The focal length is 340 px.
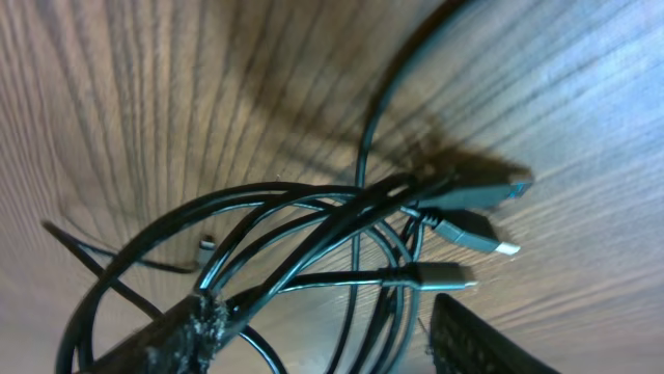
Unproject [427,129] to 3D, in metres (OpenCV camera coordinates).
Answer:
(0.037, -0.021, 0.126)

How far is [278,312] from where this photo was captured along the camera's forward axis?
0.31 metres

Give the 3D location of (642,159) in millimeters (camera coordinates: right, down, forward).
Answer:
(112, -9, 119)

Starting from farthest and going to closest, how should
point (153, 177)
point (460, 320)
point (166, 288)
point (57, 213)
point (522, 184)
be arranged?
point (166, 288) → point (57, 213) → point (153, 177) → point (522, 184) → point (460, 320)

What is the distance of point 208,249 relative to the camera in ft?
0.78

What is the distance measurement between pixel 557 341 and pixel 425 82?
9.79 inches

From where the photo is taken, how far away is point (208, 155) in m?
0.16

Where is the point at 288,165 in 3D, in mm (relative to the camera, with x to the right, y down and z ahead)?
(-18, -9, 155)

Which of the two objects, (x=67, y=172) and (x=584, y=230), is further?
(x=67, y=172)

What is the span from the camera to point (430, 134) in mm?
127

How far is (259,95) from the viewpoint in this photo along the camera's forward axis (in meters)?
0.13

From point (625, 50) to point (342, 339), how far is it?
31.1 centimetres

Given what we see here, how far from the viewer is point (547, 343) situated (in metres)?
0.26

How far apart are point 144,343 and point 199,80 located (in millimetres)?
95

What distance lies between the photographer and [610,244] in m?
0.16

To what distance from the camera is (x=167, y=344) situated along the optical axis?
0.07 metres

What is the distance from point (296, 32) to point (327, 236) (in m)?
0.07

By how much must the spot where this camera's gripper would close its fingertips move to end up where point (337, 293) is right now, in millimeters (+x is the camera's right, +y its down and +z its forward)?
(7, 47, 161)

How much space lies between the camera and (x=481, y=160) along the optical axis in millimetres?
133

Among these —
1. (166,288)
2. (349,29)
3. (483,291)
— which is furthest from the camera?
(166,288)

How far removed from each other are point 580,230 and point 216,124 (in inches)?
6.71

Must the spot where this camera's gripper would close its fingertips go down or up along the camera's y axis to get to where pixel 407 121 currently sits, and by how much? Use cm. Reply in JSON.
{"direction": "up", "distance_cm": 5.9}

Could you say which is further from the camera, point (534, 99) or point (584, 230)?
point (584, 230)

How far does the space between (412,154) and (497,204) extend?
0.159 feet

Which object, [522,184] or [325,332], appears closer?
[522,184]

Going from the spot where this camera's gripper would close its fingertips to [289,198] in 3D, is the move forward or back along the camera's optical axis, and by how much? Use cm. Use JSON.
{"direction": "forward", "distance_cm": 4.9}

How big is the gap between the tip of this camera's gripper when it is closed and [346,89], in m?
0.07
